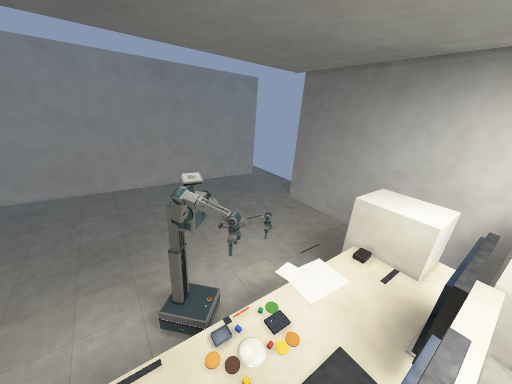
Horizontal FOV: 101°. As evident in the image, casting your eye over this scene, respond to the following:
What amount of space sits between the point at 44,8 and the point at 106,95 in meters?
2.56

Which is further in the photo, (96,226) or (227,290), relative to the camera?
(96,226)

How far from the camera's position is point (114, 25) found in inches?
108.54

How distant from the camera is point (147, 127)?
5.42 m

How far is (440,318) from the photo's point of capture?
1.00 meters

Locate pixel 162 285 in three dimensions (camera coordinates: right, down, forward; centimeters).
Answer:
(-122.1, 122.1, 274.2)

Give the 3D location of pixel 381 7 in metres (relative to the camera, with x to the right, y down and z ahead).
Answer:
(1.098, -1.614, 1.836)

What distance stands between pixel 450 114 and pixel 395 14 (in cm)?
190.9

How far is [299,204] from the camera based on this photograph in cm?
547.9

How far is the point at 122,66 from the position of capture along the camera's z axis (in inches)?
186.55

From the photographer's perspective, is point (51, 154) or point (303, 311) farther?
point (51, 154)

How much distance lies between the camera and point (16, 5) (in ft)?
7.71

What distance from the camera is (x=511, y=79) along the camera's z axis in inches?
99.29

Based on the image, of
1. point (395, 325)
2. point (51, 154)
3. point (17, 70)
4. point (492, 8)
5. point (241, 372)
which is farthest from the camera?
point (51, 154)

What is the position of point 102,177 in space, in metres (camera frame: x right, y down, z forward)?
(-3.813, -0.360, 5.215)

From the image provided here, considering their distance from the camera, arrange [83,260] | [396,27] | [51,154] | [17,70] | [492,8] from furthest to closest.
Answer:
1. [51,154]
2. [17,70]
3. [83,260]
4. [396,27]
5. [492,8]

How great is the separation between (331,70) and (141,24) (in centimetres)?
348.2

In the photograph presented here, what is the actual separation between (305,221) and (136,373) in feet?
12.76

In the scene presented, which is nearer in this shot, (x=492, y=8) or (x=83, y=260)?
(x=492, y=8)

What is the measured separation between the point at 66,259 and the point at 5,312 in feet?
2.82

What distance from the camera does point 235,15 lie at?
2.20 metres

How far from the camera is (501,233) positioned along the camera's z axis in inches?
109.79

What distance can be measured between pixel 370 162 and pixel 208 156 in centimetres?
459.3
